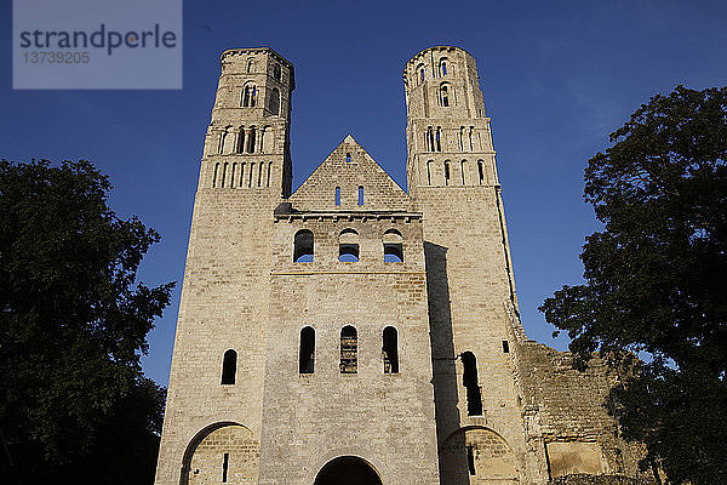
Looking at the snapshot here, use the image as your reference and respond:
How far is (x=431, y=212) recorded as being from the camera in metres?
27.3

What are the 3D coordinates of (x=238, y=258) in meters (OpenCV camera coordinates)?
(-5.56, 0.72, 25.69)

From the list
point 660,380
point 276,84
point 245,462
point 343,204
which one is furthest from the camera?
point 276,84

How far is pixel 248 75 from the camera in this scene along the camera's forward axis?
31.2 m

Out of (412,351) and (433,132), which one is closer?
(412,351)

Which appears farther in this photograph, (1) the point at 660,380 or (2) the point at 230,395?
(2) the point at 230,395

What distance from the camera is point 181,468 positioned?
21.3 meters

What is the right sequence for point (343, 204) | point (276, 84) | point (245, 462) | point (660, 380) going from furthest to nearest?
point (276, 84)
point (343, 204)
point (245, 462)
point (660, 380)

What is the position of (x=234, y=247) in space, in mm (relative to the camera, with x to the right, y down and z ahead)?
(-5774, 244, 25938)

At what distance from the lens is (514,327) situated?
77.8 feet

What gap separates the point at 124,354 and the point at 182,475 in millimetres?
5119

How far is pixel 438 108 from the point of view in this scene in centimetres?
3039

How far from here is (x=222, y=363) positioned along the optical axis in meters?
23.4

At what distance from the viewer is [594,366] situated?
2311 cm

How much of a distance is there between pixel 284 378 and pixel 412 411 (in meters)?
4.87

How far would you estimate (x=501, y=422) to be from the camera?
2264 centimetres

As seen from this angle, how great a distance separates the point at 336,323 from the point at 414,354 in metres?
3.29

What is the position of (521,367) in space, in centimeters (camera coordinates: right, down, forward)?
(621, 493, 2278)

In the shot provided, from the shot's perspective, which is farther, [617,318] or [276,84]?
[276,84]

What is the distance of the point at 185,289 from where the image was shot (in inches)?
981

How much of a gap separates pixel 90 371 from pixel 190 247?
718 cm

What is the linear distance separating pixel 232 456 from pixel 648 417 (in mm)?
14624

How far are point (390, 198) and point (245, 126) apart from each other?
858 centimetres
